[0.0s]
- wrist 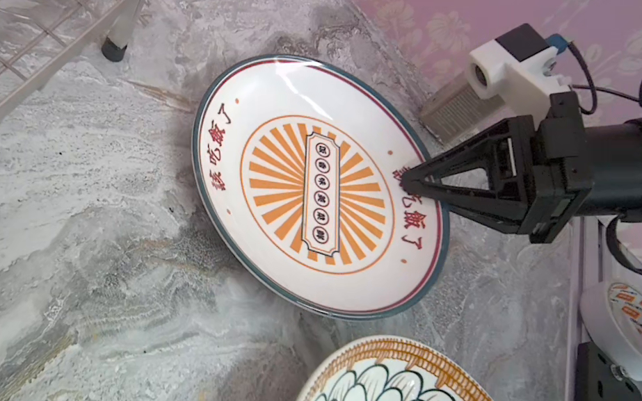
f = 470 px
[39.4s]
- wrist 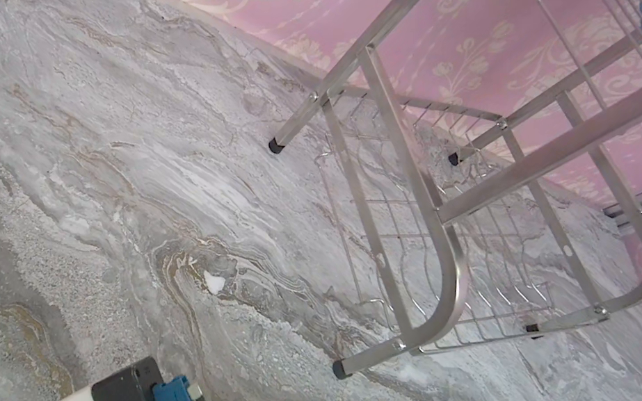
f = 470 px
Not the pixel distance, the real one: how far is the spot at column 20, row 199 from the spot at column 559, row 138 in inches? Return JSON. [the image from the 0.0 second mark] {"estimate_in": 12.9}
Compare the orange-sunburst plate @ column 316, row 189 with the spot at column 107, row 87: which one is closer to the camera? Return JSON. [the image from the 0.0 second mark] {"estimate": "spot at column 107, row 87"}
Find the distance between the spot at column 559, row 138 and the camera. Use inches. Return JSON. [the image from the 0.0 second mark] {"estimate_in": 13.7}
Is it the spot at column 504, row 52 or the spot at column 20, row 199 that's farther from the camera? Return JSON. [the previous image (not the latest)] {"estimate": "spot at column 504, row 52"}
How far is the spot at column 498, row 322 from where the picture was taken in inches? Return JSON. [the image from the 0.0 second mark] {"estimate_in": 17.9}
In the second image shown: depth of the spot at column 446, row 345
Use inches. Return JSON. {"estimate_in": 22.0}
